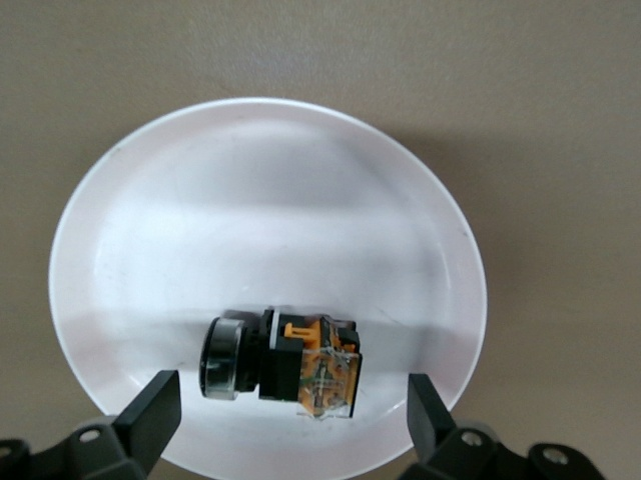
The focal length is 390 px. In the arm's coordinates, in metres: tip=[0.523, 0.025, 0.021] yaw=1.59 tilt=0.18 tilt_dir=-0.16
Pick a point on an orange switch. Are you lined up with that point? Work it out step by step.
Orange switch: pixel (285, 362)
Spot straight below the gripper: (297, 382)
Offset right in the image: about -0.004 m
Offset up in the image: about 0.010 m
Image right, in the arm's axes = (cos(yaw), sin(yaw)) = (cos(1.59), sin(1.59)) = (-0.019, 1.000)
Image up, in the arm's axes = (-sin(yaw), cos(yaw)) = (-1.000, -0.019)
Move = offset right * image right + offset up * image up = -0.004 * (-0.019, 1.000) + 0.010 * (-1.000, -0.019) = (-0.010, -0.004) m
New position = tip + move = (0.523, 0.025) + (-0.010, -0.004) = (0.513, 0.021) m
Distance to move = sqrt((-0.010)^2 + (-0.004)^2) = 0.011 m
Lined up (within 0.02 m)? 0.011 < 0.02, so yes
